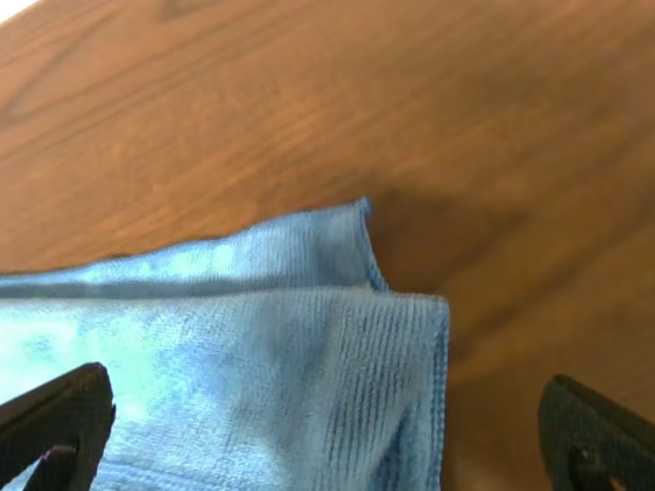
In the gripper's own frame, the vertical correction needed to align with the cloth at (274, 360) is 2.5 cm down.
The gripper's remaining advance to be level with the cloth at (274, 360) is 4.5 cm.
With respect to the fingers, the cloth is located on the left.
